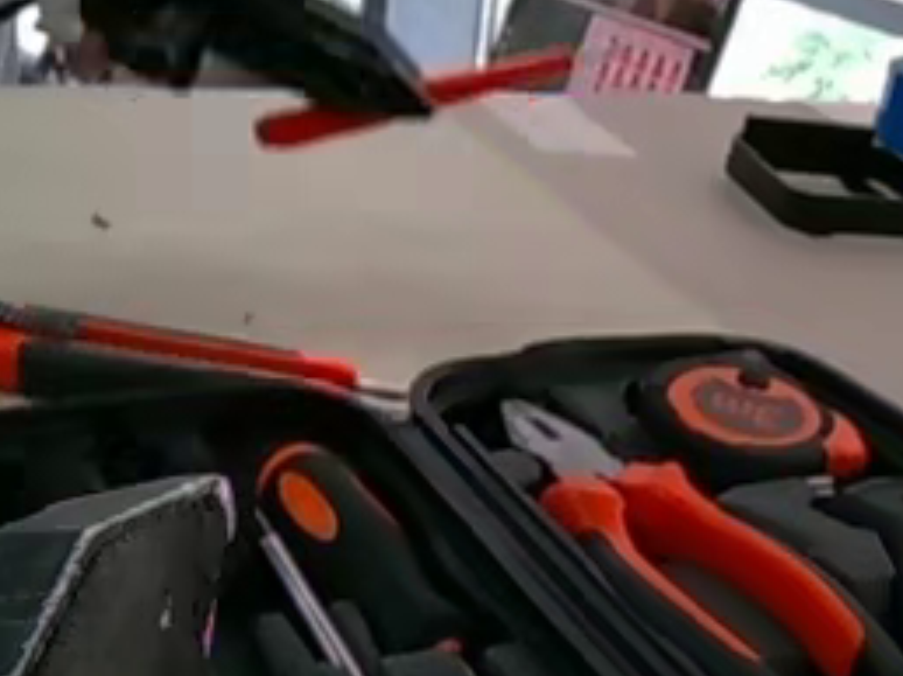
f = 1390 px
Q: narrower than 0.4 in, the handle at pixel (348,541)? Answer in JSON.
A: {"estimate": false}
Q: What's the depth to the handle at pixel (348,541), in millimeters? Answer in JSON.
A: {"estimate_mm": 316}
